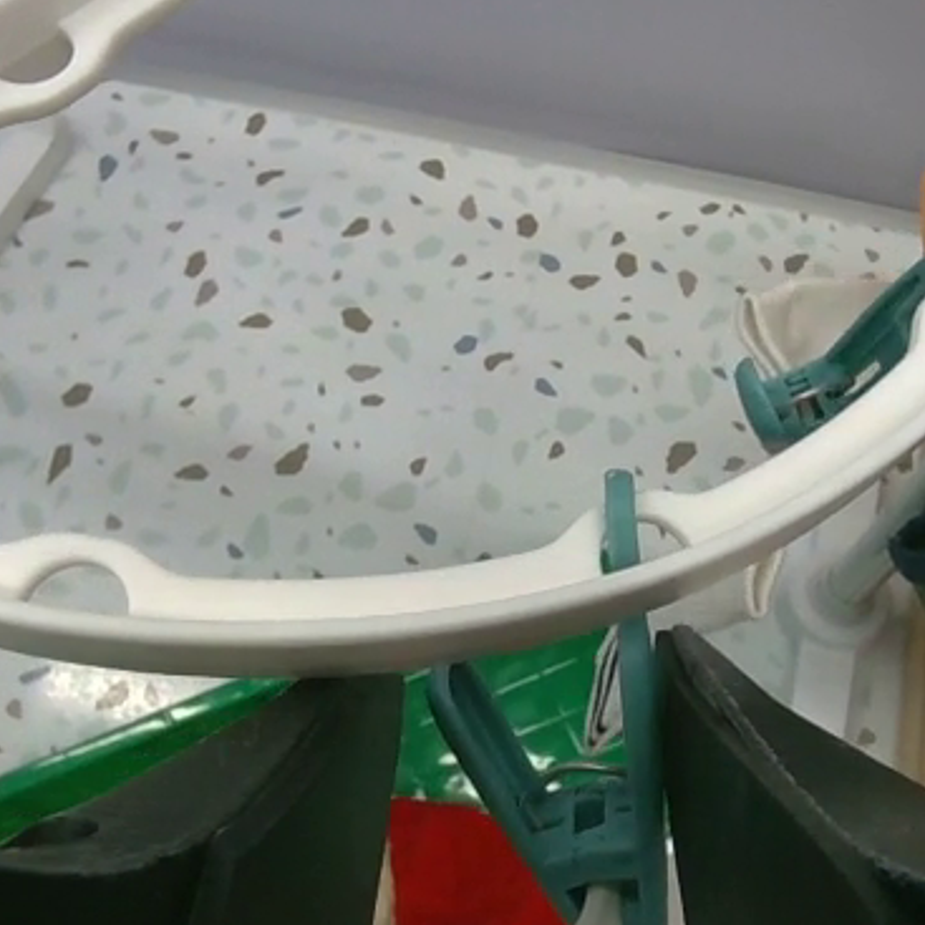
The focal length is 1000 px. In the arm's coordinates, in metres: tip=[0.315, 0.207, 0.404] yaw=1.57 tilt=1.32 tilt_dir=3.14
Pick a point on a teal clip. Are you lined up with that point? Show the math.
Teal clip: at (593, 830)
Spot straight below the gripper: (522, 648)
Offset right in the image ≈ 0.010 m
Offset up in the image ≈ -0.027 m
Image right, in the arm's axes = (cos(yaw), sin(yaw)) = (cos(1.57), sin(1.57)) = (0.001, 1.000)
Image up, in the arm's axes = (-sin(yaw), cos(yaw)) = (-1.000, 0.001)
Move = offset right × image right + offset up × image up = 0.010 × (0.001, 1.000) + (-0.027) × (-1.000, 0.001) = (0.027, 0.010) m
Goal = tip + move = (0.315, 0.207) + (0.027, 0.010) = (0.342, 0.217) m
Distance to move = √(0.027² + 0.010²) = 0.029 m
Lined up (within 0.02 m)? 0.029 ≥ 0.02, so no
